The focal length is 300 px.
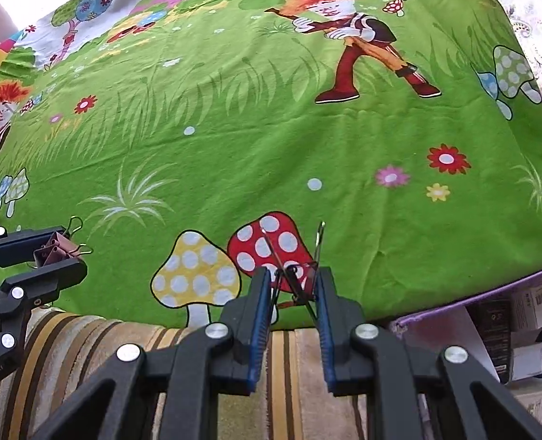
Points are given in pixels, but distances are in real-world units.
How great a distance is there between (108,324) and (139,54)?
33.7 cm

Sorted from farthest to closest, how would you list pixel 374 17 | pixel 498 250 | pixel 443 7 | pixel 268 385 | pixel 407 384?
pixel 374 17 → pixel 443 7 → pixel 498 250 → pixel 268 385 → pixel 407 384

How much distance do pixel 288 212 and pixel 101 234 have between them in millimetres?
157

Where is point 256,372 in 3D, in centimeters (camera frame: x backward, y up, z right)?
(-7.4, -4.2, -0.5)

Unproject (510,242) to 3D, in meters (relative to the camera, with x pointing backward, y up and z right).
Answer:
(-0.159, -0.020, 0.169)

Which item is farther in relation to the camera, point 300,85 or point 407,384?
point 300,85

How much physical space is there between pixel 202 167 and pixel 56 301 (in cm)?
17.8

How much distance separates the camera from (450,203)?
179 mm

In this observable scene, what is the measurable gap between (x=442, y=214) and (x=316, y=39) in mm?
226

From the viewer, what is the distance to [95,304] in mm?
195

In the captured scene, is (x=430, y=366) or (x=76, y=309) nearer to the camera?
(x=430, y=366)

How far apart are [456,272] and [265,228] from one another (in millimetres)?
131

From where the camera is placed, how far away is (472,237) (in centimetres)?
16.7

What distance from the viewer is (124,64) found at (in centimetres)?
32.1

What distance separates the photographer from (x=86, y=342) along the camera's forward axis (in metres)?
0.141

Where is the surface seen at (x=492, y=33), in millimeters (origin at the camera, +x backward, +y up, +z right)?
(-180, 177, 212)

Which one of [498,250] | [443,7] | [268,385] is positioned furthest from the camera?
[443,7]

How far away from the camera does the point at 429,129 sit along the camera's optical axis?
0.677 feet

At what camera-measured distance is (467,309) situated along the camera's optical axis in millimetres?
214

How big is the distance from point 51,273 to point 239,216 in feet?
0.422

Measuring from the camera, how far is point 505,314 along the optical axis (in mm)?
195

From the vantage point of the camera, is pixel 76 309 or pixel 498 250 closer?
pixel 498 250

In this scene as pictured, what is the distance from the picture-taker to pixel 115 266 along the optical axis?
204 mm
